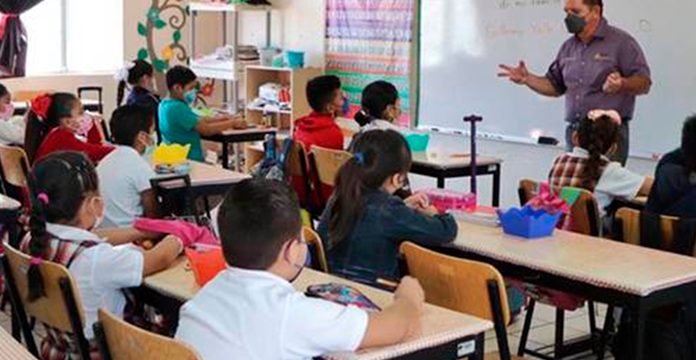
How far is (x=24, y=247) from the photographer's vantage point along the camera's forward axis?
8.90ft

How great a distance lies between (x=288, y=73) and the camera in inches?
325

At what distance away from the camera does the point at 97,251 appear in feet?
8.68

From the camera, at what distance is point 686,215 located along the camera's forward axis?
11.1 feet

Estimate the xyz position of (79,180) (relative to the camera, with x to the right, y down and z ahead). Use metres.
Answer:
(-0.70, 0.00, 2.67)

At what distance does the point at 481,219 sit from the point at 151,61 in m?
6.08

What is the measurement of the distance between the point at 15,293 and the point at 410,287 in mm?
1083

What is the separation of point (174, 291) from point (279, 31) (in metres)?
6.17

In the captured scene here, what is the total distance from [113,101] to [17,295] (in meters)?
6.48

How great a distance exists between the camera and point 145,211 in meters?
4.23

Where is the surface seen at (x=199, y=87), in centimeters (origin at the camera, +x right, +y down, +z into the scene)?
(-129, -81, 890)

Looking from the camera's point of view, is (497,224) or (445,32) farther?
(445,32)

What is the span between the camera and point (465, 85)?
6.82 m

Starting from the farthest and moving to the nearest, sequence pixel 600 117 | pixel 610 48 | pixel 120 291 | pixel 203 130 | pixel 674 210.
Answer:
1. pixel 203 130
2. pixel 610 48
3. pixel 600 117
4. pixel 674 210
5. pixel 120 291

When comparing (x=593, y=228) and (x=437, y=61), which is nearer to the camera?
(x=593, y=228)

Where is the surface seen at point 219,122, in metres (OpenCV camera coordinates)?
(-0.81, -0.36, 6.43)

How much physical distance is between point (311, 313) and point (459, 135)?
5.07m

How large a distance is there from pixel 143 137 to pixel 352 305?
2.41 meters

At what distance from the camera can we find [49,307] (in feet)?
8.15

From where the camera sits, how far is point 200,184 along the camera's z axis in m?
4.60

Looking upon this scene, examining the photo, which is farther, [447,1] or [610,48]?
[447,1]

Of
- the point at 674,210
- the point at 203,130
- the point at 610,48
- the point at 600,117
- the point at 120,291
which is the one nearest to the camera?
the point at 120,291

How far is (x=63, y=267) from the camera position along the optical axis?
244 centimetres
